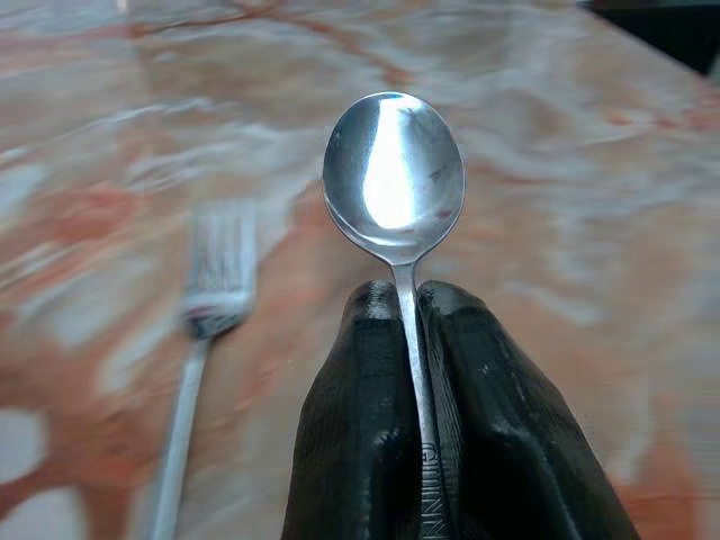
Range to the spot at pixel 128,456, in centimeters? Digits only.
11.5

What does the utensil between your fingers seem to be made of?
It seems to be made of shiny, silvery metal.

how about the spot at pixel 618,367, is it farther than 6.9 centimeters from the camera
yes

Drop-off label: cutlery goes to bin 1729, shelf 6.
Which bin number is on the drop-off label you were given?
Bin 1729.

Which is the closer of the two, the spoon at 395,180 or the spot at pixel 416,468?
spot at pixel 416,468

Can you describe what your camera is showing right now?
My two black gripper fingers are holding a shiny metal spoon upright in the view, with a blurry fork to the left on an orange, white and grey marbled surface.

